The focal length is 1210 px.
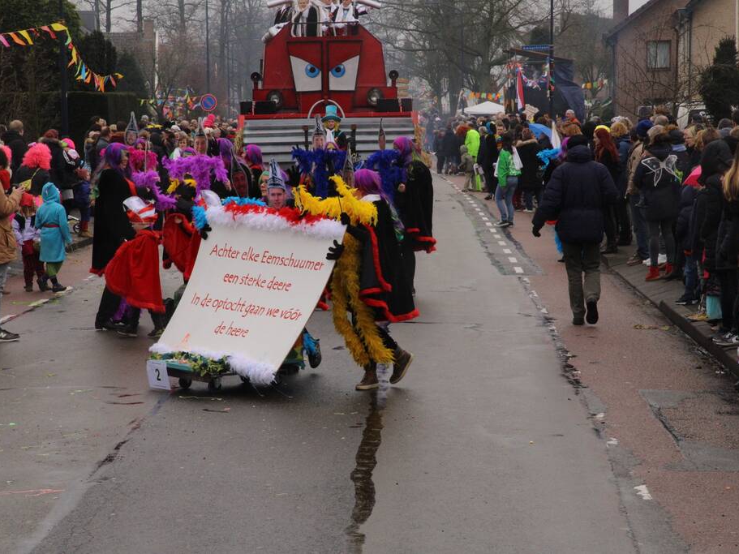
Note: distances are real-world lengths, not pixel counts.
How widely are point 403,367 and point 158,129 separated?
1776 cm

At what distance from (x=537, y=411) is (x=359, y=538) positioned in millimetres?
3123

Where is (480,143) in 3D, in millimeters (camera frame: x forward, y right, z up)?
(31695, 2908, 3481)

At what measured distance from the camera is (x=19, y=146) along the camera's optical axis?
1964 cm

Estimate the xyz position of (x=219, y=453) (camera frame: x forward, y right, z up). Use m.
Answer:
(7.71, -0.95, -1.12)

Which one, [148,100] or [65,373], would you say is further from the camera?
[148,100]

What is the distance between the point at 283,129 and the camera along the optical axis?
2085cm

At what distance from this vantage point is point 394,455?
25.1 ft

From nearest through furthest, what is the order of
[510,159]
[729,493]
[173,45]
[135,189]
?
[729,493] < [135,189] < [510,159] < [173,45]

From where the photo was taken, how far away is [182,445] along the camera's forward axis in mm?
7910

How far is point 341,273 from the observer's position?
30.6 ft

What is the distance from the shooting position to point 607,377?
10.2 metres

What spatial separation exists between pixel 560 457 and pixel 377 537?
1.92 meters

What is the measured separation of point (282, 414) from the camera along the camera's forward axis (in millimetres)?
8783

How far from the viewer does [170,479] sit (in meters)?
7.14

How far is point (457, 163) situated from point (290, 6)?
2211cm

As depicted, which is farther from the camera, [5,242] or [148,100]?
[148,100]

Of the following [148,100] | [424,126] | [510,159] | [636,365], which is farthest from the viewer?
[424,126]

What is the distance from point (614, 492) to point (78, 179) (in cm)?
1652

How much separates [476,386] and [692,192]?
180 inches

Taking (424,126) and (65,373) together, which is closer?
(65,373)

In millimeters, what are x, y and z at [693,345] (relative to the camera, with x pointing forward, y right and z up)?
(11734, 3137, -668)

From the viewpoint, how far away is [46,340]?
39.5 ft
